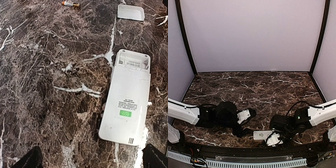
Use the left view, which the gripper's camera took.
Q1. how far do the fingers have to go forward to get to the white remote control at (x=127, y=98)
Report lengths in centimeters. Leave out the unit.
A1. 9.0

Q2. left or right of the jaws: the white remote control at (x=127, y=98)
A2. right

